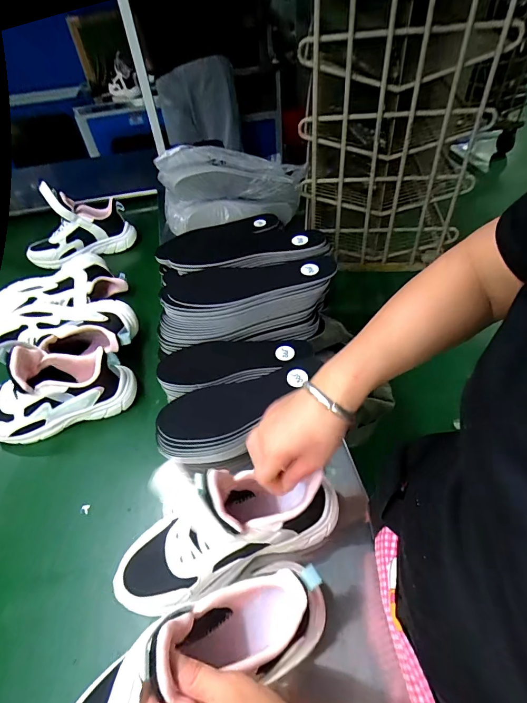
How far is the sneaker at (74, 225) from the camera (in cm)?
85.3
